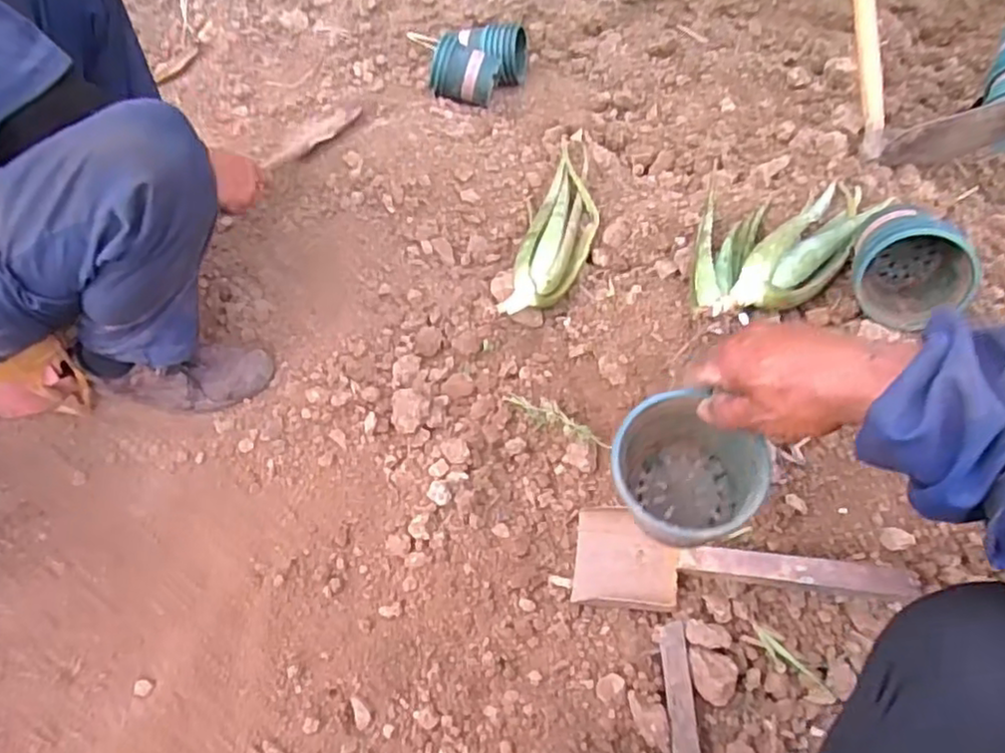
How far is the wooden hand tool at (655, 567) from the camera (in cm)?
61.0
